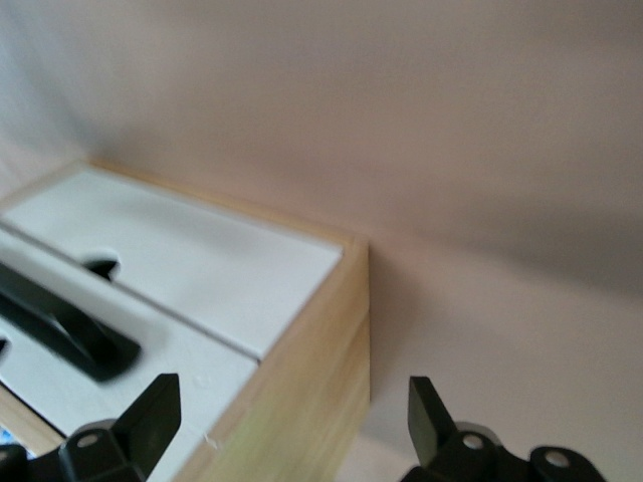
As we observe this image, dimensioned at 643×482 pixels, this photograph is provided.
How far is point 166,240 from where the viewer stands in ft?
0.970

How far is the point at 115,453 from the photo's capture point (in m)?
0.101

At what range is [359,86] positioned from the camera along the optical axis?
0.207 m

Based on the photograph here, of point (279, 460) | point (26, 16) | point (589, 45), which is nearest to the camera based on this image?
point (589, 45)

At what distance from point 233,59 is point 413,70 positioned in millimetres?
114

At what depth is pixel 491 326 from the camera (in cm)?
26.8

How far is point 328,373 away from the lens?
11.11 inches

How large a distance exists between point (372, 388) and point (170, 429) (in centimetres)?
30.7

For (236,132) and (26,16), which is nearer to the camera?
(236,132)

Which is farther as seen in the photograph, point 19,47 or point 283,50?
point 19,47

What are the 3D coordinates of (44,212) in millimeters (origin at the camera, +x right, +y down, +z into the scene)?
(-246, -27, 339)

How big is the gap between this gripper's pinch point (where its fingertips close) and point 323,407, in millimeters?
146

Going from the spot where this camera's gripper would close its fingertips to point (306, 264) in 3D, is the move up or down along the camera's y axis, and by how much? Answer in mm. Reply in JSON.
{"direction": "up", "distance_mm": 45}

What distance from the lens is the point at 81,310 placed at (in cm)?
22.9

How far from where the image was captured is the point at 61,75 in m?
0.343

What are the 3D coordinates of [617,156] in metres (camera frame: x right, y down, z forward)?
(0.127, -0.037, 0.166)

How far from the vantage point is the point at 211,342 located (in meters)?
0.220

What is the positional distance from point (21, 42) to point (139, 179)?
15.0 cm

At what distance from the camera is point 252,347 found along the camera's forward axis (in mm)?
215

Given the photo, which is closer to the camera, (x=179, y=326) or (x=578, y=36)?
(x=578, y=36)

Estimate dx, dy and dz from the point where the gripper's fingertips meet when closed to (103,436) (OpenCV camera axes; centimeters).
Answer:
(-5.1, -0.6, -5.6)

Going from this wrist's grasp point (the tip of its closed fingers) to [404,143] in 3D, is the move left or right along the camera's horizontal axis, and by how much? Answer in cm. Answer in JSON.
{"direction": "right", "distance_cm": 5.5}

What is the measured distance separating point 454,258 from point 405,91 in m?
0.109

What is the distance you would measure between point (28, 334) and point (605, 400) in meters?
0.371

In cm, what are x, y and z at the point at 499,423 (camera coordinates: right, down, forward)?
(15.3, 15.8, 33.6)

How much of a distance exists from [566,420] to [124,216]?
0.385 metres

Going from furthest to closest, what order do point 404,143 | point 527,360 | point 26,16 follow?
point 26,16, point 527,360, point 404,143
